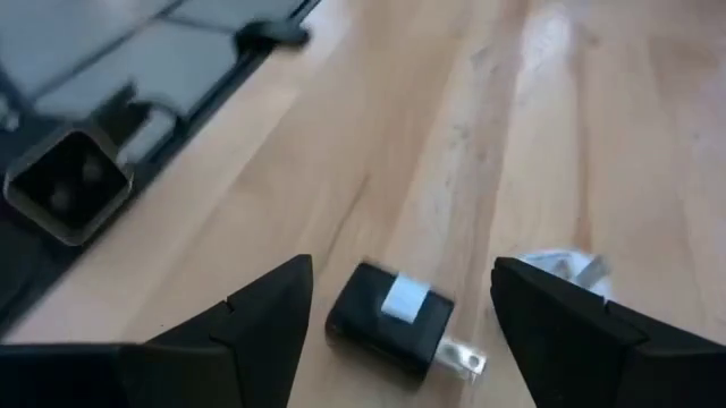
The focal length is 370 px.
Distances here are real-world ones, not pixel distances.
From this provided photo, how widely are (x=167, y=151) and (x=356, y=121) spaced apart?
0.354 feet

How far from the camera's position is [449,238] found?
0.170 m

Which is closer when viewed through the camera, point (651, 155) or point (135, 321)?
point (135, 321)

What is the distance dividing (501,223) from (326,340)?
3.82 inches

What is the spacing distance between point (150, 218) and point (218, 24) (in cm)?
18.7

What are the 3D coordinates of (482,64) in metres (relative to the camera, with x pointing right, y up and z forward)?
(0.082, 0.099, 0.253)

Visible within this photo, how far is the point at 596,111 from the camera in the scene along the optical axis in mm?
223

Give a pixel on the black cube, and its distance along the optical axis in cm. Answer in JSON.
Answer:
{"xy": [390, 320], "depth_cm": 12.5}

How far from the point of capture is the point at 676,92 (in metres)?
0.235

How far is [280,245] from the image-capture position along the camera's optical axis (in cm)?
16.8

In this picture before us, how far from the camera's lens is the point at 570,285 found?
0.270 feet

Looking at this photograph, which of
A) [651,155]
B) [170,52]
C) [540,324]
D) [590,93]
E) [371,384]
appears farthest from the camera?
[170,52]

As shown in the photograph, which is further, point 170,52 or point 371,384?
point 170,52

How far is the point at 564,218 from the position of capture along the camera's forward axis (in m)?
0.176

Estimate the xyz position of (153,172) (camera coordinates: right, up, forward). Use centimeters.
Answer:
(-11.2, 1.9, 19.4)

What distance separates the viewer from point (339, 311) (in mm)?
128

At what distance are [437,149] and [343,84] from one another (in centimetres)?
8.1

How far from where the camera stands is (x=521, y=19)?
11.37 inches
